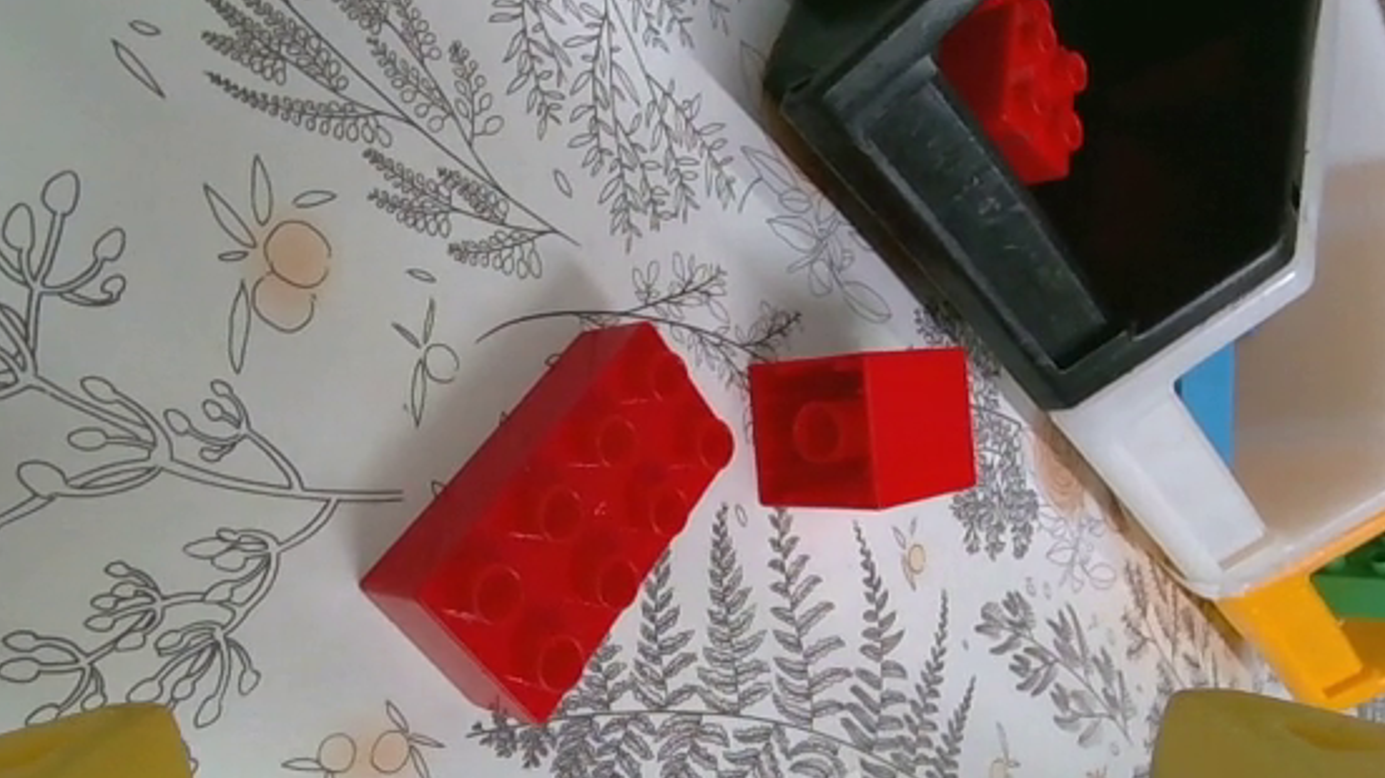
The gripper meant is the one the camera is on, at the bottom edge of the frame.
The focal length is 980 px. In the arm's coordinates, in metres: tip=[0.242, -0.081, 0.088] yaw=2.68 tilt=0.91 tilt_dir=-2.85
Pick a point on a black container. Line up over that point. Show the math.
Black container: pixel (1080, 274)
Where the gripper would land: (325, 656)
Error right in the picture ≈ 0.162 m
Error up in the picture ≈ 0.074 m
Picture right, in the arm's axes = (cos(yaw), sin(yaw)) = (cos(2.68), sin(2.68)) = (-0.895, 0.445)
Picture up, in the arm's axes = (-sin(yaw), cos(yaw)) = (-0.445, -0.895)
Move = error right * picture right + error up * picture up = 0.162 * (-0.895, 0.445) + 0.074 * (-0.445, -0.895) = (-0.178, 0.006) m
Goal = tip + move = (0.242, -0.081) + (-0.178, 0.006) = (0.064, -0.075) m
Distance to move = sqrt((-0.178)^2 + 0.006^2) = 0.178 m
Lined up to begin with (within 0.02 m)? 0.178 >= 0.02, so no
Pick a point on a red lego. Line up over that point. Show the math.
Red lego: pixel (518, 570)
Where the gripper would land: (325, 656)
Error right in the picture ≈ 0.020 m
Error up in the picture ≈ 0.012 m
Picture right, in the arm's axes = (cos(yaw), sin(yaw)) = (cos(2.68), sin(2.68)) = (-0.895, 0.445)
Picture up, in the arm's axes = (-sin(yaw), cos(yaw)) = (-0.445, -0.895)
Move = error right * picture right + error up * picture up = 0.020 * (-0.895, 0.445) + 0.012 * (-0.445, -0.895) = (-0.023, -0.002) m
Goal = tip + move = (0.242, -0.081) + (-0.023, -0.002) = (0.219, -0.083) m
Distance to move = sqrt((-0.023)^2 + (-0.002)^2) = 0.023 m
Lined up to begin with (within 0.02 m)? 0.023 >= 0.02, so no
